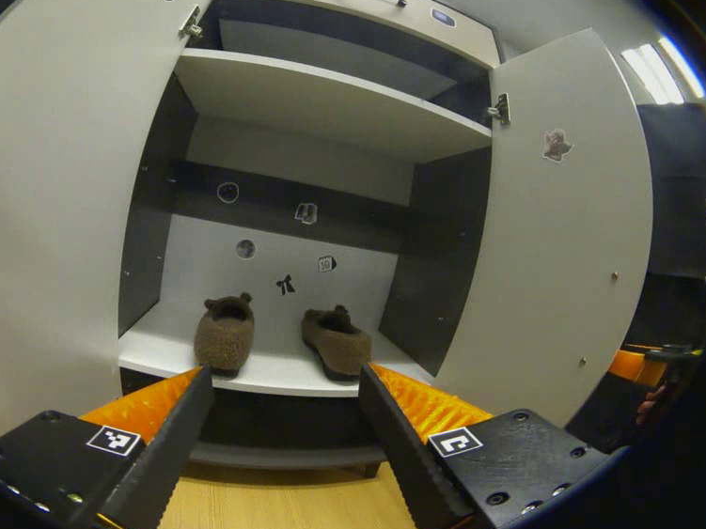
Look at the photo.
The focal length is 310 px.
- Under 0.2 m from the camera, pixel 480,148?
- Nope.
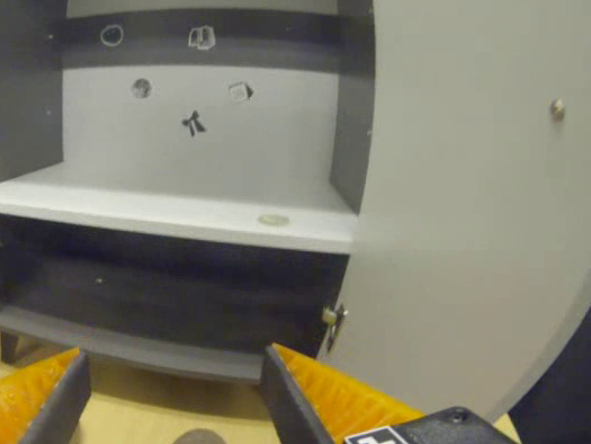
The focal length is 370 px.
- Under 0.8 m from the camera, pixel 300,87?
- Yep.
